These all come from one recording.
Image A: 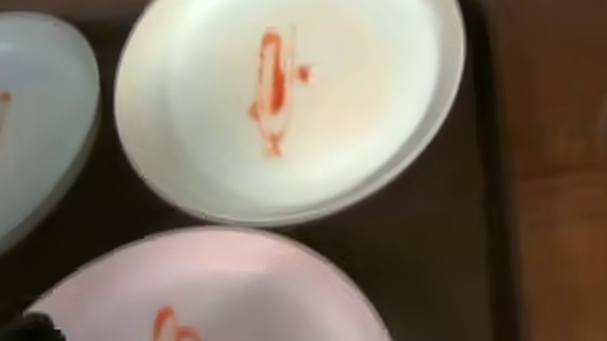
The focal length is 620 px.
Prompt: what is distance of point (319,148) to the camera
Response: Roughly 12.6 inches from the viewpoint.

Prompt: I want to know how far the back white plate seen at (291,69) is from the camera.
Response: That's 13.8 inches.

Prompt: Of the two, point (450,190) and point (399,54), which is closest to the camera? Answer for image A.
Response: Point (450,190), by the look of it.

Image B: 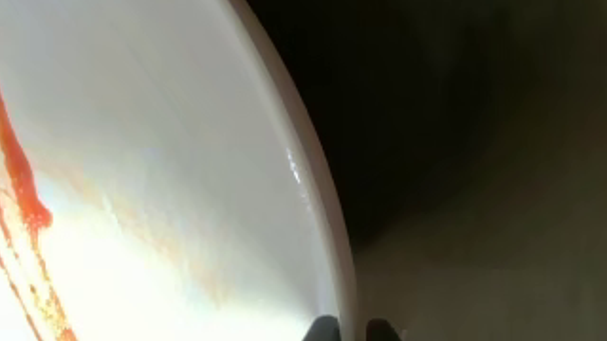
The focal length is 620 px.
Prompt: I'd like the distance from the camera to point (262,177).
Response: It's roughly 4.4 inches from the lens.

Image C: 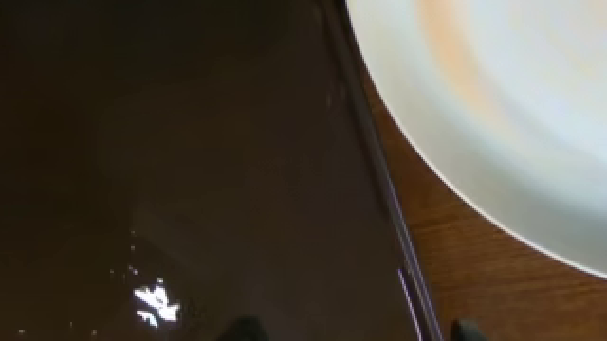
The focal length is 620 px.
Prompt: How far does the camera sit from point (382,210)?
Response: Approximately 8.7 inches.

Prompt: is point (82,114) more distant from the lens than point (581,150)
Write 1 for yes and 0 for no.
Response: 1

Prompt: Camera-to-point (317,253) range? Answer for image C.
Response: 9.5 inches from the camera.

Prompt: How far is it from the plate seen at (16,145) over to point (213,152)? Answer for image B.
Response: Around 1.8 inches.

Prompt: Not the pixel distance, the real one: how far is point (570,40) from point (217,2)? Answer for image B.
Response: ~2.3 inches

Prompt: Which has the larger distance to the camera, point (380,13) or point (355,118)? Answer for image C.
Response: Farther: point (355,118)

